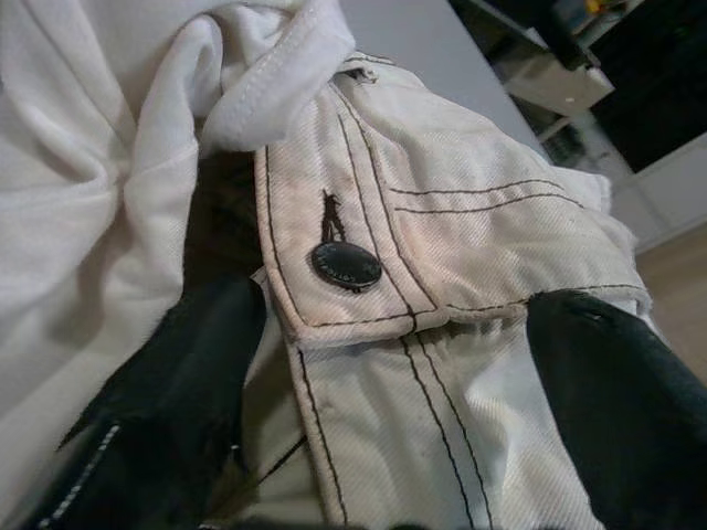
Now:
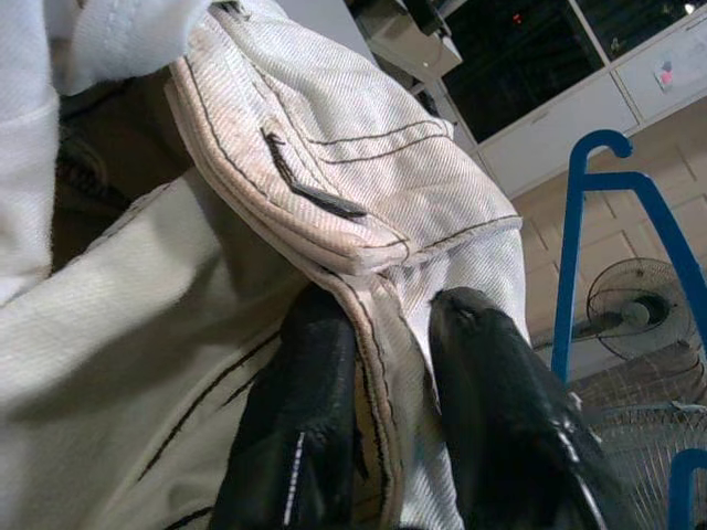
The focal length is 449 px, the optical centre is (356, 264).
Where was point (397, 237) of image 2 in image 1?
moved
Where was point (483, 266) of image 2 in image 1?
hidden
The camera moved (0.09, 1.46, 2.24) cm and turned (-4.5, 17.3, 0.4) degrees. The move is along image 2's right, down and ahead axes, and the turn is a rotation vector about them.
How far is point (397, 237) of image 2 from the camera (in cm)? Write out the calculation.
In image 1: it moved, so can't triangulate
Depth by eye ≈ 9.9 cm
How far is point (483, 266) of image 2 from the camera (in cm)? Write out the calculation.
In image 1: hidden, so can't triangulate
Depth by eye ≈ 12.4 cm
